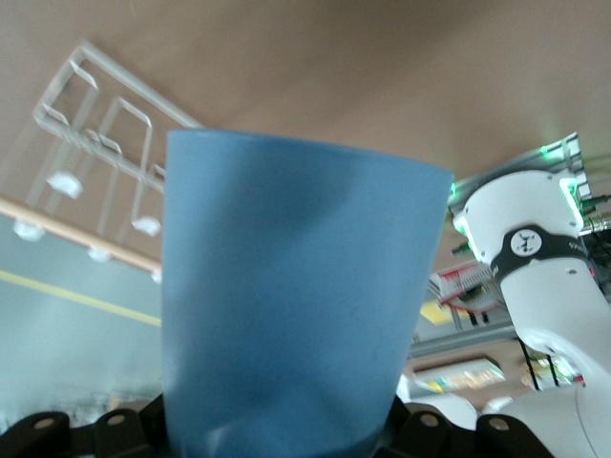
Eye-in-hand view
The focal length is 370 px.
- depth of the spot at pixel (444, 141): 49.3 cm
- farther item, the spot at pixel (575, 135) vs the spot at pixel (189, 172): the spot at pixel (575, 135)
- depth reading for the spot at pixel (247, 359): 12.2 cm
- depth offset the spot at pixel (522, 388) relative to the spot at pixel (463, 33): 134.1 cm
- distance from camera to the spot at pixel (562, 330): 42.6 cm
